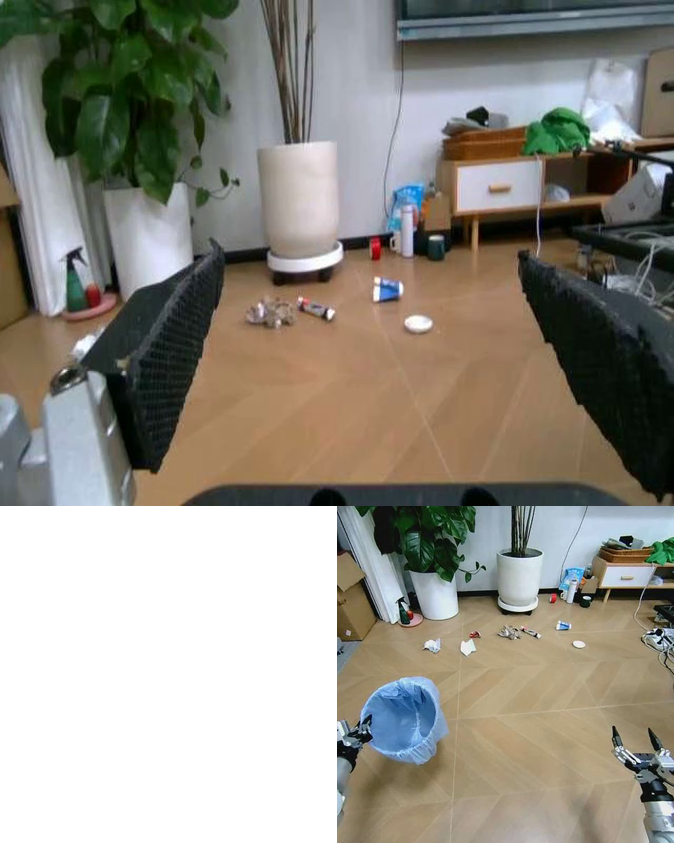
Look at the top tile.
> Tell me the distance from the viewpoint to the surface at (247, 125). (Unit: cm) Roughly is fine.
202 cm
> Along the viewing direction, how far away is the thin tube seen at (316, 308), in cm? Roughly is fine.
134 cm
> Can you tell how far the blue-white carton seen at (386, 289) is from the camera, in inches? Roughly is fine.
55 in
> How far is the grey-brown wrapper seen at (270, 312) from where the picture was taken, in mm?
1287 mm
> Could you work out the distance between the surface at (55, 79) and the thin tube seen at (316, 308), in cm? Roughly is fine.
127 cm
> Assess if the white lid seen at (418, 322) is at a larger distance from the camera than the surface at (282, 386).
yes
